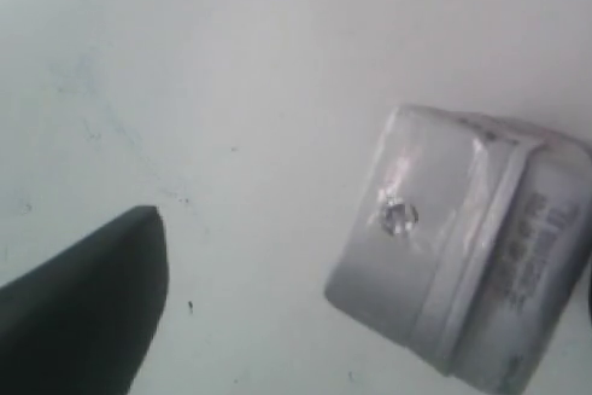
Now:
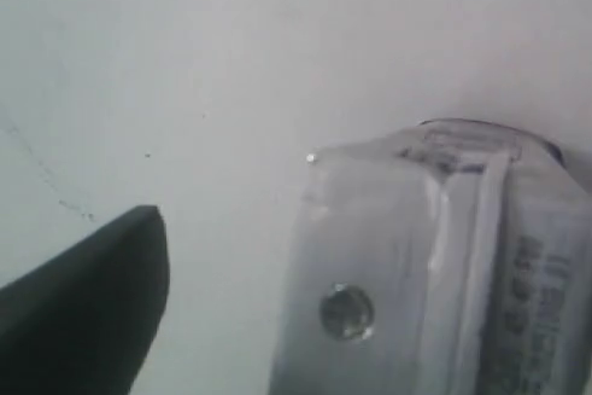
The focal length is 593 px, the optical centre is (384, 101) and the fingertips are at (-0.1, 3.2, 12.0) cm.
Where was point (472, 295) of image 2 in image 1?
[491, 222]
